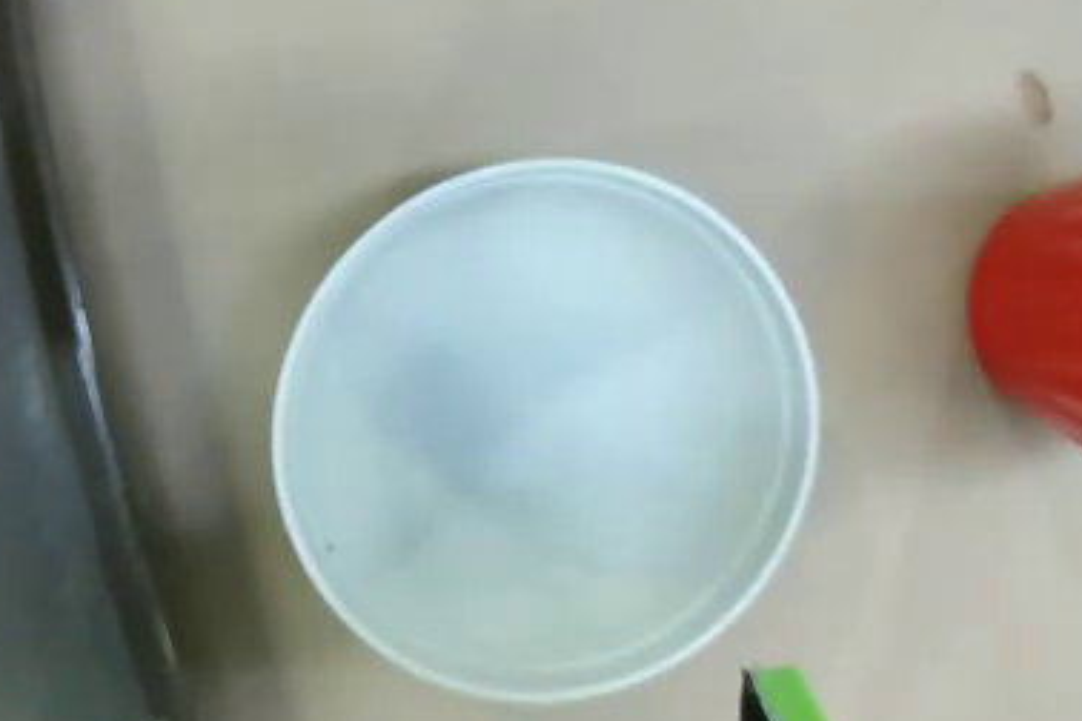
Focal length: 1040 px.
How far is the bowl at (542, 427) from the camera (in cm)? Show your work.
Real span: about 12.9 cm
Edge pixels: (545, 161), (545, 702)
Span in the image = 702 - 161 = 541 px
Distance = focal length * real span / span in the image = 1040 * 12.9 / 541 = 24.8 cm
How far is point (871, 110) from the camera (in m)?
0.27
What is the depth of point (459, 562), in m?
0.25
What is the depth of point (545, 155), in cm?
25.1
